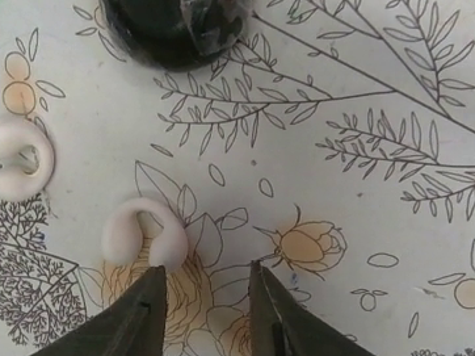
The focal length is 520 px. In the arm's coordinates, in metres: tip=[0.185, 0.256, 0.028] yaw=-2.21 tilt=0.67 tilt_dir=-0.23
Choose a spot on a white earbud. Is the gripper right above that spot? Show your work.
White earbud: pixel (3, 138)
Where the gripper would land: (223, 261)
Gap right in the picture ≈ -0.067 m
Gap up in the picture ≈ 0.037 m
Picture right, in the arm's axes = (cos(yaw), sin(yaw)) = (cos(-2.21), sin(-2.21)) = (-0.597, -0.803)
Picture up, in the arm's axes = (-sin(yaw), cos(yaw)) = (0.803, -0.597)
Move = gap right × picture right + gap up × picture up = -0.067 × (-0.597, -0.803) + 0.037 × (0.803, -0.597) = (0.070, 0.032) m
New position = tip + move = (0.185, 0.256) + (0.070, 0.032) = (0.255, 0.288) m
Distance to move = √(0.070² + 0.032²) = 0.077 m
Lined up (within 0.02 m)? 0.077 ≥ 0.02, so no
